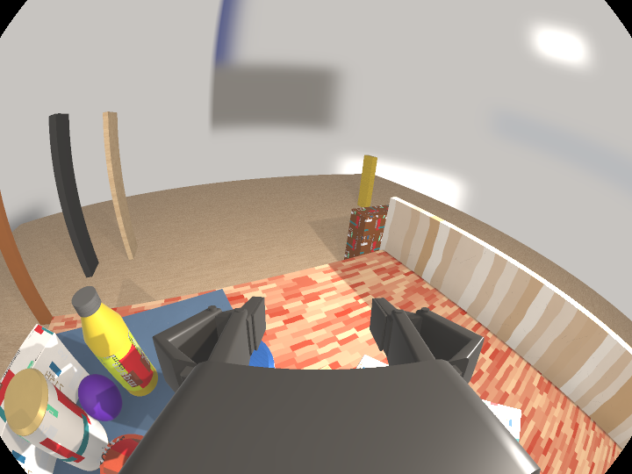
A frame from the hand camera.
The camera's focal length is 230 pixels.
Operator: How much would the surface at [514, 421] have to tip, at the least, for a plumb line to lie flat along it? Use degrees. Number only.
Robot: 90
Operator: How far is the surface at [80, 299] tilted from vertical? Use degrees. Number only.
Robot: 90
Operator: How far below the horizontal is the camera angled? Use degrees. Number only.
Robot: 27
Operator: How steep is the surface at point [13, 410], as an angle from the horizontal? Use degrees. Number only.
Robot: 0
